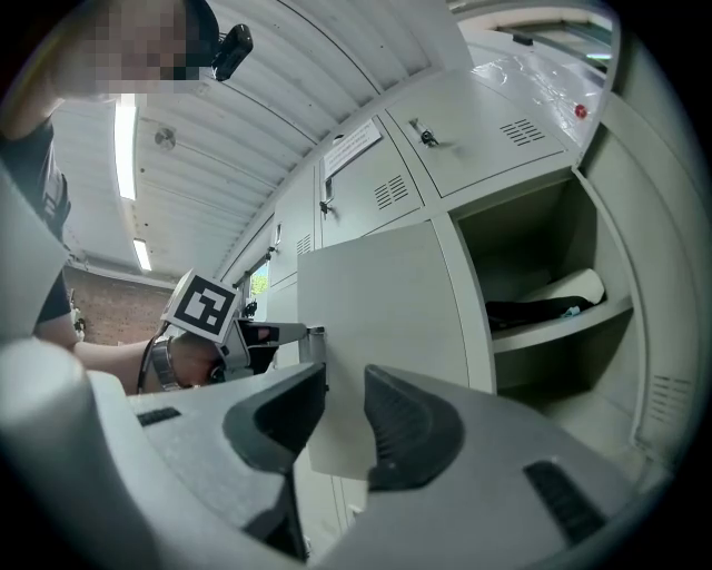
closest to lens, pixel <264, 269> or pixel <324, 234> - pixel <324, 234>
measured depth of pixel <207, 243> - 237.0 centimetres
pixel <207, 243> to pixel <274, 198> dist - 171.1 centimetres
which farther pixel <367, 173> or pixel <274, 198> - pixel <274, 198>
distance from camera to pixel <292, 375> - 9.2 centimetres
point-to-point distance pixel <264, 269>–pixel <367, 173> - 265.5 centimetres
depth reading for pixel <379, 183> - 33.9 centimetres
